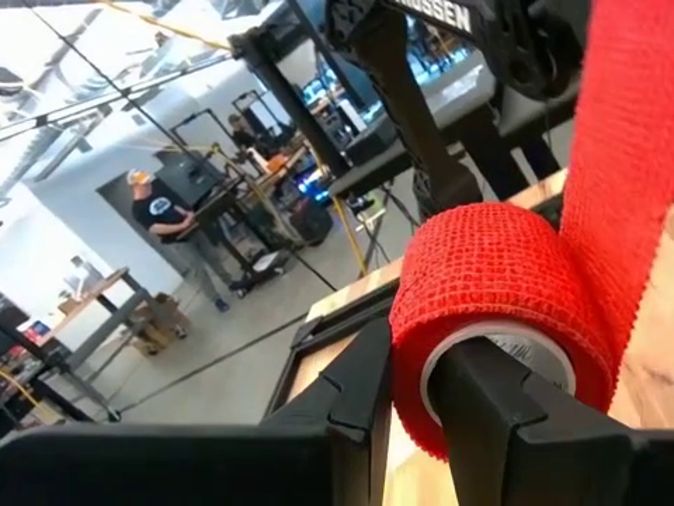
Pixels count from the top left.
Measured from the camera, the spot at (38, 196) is 4759 mm away.
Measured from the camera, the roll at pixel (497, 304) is 85 mm away.
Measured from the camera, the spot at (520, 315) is 84 mm away.
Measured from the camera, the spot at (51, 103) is 4405 mm away.
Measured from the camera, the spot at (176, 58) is 5080 mm away.
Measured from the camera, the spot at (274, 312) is 3879 mm away.
